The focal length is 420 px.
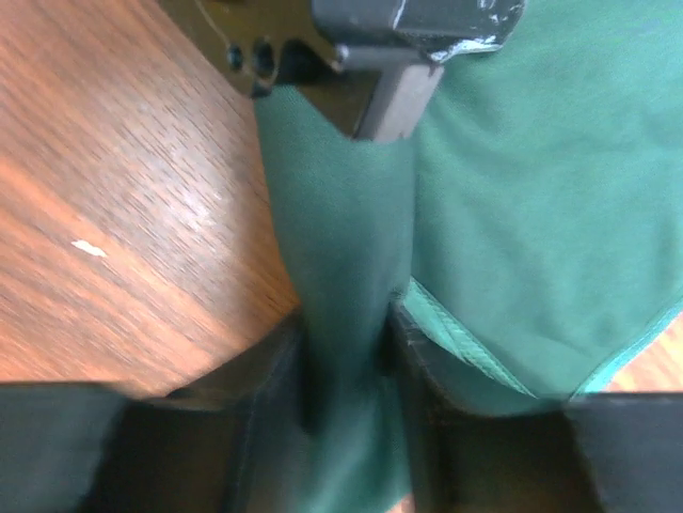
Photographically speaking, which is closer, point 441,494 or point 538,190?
point 441,494

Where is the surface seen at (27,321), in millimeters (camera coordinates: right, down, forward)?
(-107, 19, 138)

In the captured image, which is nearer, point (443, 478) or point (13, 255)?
point (443, 478)

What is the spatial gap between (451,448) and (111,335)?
0.127 metres

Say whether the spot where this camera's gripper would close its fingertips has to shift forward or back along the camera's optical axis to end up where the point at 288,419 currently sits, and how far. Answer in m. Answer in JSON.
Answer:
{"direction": "back", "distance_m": 0.035}

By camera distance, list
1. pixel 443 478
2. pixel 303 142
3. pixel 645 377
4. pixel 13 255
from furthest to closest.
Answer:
pixel 645 377 > pixel 13 255 > pixel 303 142 > pixel 443 478

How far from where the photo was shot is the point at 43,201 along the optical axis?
125mm

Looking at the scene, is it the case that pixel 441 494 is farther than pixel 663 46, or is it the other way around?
pixel 663 46

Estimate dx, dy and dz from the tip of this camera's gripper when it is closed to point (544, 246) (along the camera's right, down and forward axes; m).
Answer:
(0.074, -0.024, 0.006)

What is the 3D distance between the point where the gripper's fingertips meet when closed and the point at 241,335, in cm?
3.8

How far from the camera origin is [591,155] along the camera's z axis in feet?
0.476

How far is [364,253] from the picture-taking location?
12.5 cm

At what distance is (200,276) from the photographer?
0.462ft

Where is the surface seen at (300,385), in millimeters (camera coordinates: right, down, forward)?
(-16, 40, 137)

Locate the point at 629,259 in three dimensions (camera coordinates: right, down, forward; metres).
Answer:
(0.110, -0.002, 0.163)

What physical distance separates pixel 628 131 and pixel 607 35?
3.3 centimetres

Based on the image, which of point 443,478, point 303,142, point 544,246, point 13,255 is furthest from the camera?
point 544,246

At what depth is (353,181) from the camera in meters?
0.115

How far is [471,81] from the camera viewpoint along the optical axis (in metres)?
0.129

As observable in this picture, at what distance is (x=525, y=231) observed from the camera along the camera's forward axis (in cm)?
15.2

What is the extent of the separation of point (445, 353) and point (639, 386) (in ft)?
0.484

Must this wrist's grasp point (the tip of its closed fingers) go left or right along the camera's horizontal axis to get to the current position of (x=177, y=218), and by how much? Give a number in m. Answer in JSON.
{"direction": "left", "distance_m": 0.053}

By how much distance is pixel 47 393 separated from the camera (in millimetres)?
34

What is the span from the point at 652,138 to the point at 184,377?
189 millimetres

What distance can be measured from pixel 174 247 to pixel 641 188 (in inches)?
6.57

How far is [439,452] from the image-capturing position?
0.238 feet

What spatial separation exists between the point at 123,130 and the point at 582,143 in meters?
0.147
